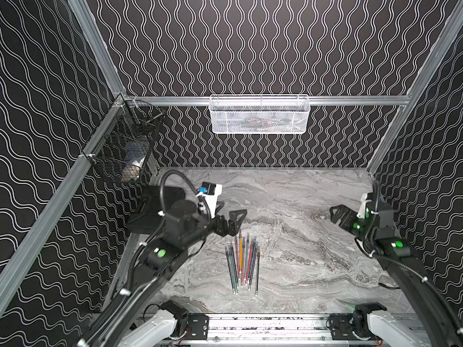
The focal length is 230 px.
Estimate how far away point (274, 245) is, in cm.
95.4
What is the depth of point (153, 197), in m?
1.04
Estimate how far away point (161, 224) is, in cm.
51.7
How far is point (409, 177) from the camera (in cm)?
96.5
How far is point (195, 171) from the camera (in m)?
1.23
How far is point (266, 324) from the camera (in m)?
0.77
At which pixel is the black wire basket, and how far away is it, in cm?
(121, 152), 95.4 cm
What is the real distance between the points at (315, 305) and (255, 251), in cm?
29.4
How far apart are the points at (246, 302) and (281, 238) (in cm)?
29.0
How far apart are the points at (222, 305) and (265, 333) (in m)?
0.17
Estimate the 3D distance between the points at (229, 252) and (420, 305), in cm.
63.6
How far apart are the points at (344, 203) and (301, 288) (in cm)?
47.7
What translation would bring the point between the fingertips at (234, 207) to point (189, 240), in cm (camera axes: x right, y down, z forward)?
-9.9, 7.1, -14.3
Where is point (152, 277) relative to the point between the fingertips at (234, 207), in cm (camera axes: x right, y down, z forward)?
-15.1, 12.9, -23.2
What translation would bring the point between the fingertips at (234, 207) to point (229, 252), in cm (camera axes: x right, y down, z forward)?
-3.9, 20.1, 23.3
